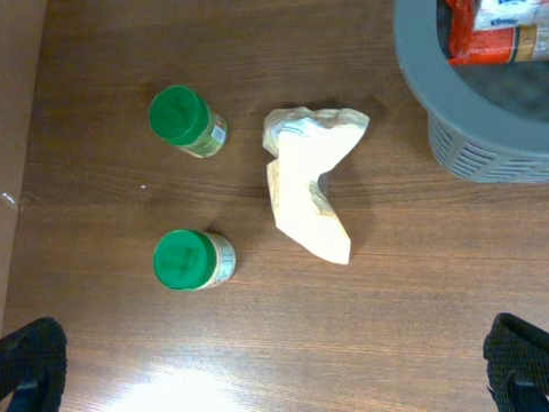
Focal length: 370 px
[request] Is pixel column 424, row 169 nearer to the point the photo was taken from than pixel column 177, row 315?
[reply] Yep.
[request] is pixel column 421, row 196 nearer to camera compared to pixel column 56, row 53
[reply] Yep.
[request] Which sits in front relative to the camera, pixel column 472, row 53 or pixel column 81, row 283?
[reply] pixel column 472, row 53
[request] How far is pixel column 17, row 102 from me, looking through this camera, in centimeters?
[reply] 59.3
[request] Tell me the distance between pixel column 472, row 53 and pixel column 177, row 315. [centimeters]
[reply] 47.0
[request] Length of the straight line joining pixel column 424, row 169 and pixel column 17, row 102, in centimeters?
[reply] 60.4
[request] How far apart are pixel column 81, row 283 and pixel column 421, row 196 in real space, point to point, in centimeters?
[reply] 47.3
